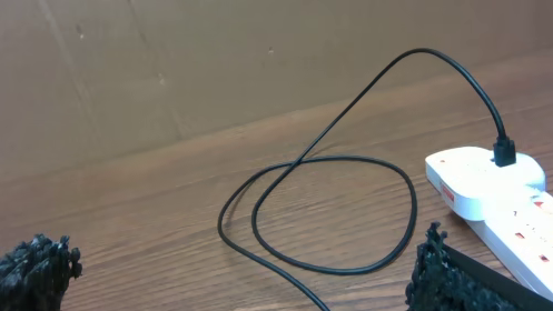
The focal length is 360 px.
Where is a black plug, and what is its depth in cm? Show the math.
Pixel: (505, 149)
Endpoints: (504, 138), (504, 166)
Apparent span = 166 - 138 = 28 px
Real span ≈ 2.4 cm
Distance from the camera = focal length * real span / apparent span = 360 * 2.4 / 28 = 30.9 cm
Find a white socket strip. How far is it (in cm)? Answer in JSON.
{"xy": [544, 242], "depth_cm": 25.1}
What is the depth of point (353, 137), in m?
0.50
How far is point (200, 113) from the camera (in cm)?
64.1
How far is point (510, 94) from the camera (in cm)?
48.2
